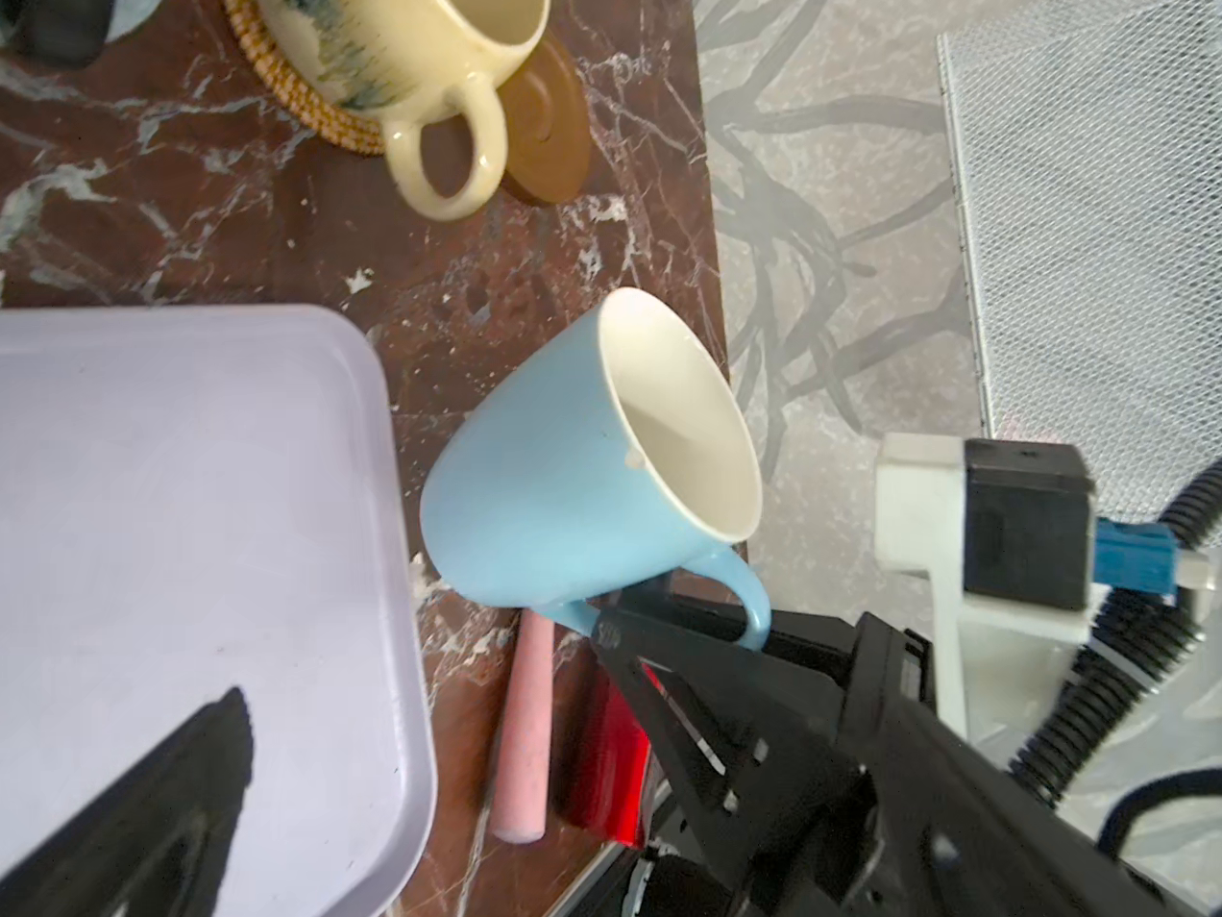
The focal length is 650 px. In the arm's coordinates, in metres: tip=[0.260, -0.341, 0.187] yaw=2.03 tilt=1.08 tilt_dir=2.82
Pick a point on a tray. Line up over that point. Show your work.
Tray: pixel (2, 529)
Spot straight below the gripper: (96, 628)
Offset right in the picture ≈ -0.026 m
Offset up in the picture ≈ 0.029 m
Picture right, in the arm's axes = (cos(yaw), sin(yaw)) = (cos(2.03), sin(2.03)) = (-0.443, 0.896)
Picture up, in the arm's axes = (-sin(yaw), cos(yaw)) = (-0.896, -0.443)
Move = offset right × picture right + offset up × picture up = -0.026 × (-0.443, 0.896) + 0.029 × (-0.896, -0.443) = (-0.014, -0.036) m
Target = tip + move = (0.260, -0.341) + (-0.014, -0.036) = (0.246, -0.377) m
Length of the move = √((-0.014)² + (-0.036)²) = 0.039 m
Already lined up (within 0.02 m)? 0.039 ≥ 0.02, so no
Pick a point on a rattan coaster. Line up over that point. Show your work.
Rattan coaster: pixel (323, 124)
Spot straight below the gripper: (96, 628)
Offset right in the picture ≈ 0.058 m
Offset up in the picture ≈ 0.183 m
Picture right, in the arm's axes = (cos(yaw), sin(yaw)) = (cos(2.03), sin(2.03)) = (-0.443, 0.896)
Picture up, in the arm's axes = (-sin(yaw), cos(yaw)) = (-0.896, -0.443)
Move = offset right × picture right + offset up × picture up = 0.058 × (-0.443, 0.896) + 0.183 × (-0.896, -0.443) = (-0.190, -0.029) m
Target = tip + move = (0.260, -0.341) + (-0.190, -0.029) = (0.070, -0.370) m
Length of the move = √((-0.190)² + (-0.029)²) = 0.192 m
Already lined up (within 0.02 m)? 0.192 ≥ 0.02, so no
